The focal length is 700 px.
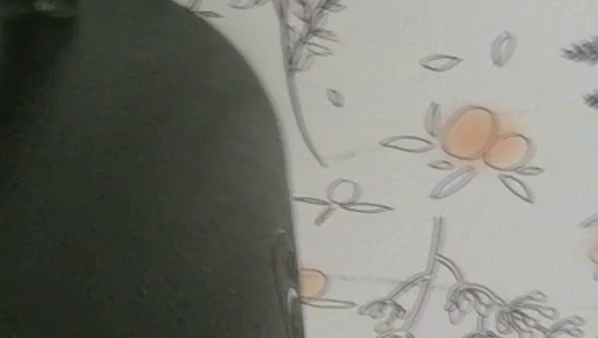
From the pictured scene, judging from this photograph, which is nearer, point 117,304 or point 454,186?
point 117,304

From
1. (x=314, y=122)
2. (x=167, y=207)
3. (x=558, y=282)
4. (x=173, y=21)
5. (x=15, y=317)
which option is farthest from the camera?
(x=558, y=282)

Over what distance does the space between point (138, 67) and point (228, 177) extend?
23 mm

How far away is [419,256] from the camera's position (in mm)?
168

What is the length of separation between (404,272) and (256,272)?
0.296ft

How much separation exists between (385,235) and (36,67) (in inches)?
3.76

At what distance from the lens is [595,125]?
5.87 inches

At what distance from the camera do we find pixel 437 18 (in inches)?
5.37

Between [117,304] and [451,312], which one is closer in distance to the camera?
[117,304]

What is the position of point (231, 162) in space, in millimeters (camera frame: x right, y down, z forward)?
(-10, -1, 102)

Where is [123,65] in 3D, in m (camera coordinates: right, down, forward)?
(-0.026, -0.015, 0.102)

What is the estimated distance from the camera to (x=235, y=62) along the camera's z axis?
135 mm

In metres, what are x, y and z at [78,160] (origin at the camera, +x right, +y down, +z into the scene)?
(-0.025, -0.001, 0.079)

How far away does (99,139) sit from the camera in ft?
0.28

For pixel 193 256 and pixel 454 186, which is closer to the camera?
pixel 193 256

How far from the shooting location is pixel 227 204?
0.302 ft

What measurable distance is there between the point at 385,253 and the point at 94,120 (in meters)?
0.10

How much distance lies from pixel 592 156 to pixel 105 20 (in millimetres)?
105

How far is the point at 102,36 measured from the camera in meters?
0.11

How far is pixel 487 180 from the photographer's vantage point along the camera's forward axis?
15.7 cm

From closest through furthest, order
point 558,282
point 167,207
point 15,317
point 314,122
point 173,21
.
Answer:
point 15,317
point 167,207
point 173,21
point 314,122
point 558,282

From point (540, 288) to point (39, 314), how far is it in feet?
0.46

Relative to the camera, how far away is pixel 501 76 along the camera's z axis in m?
0.14
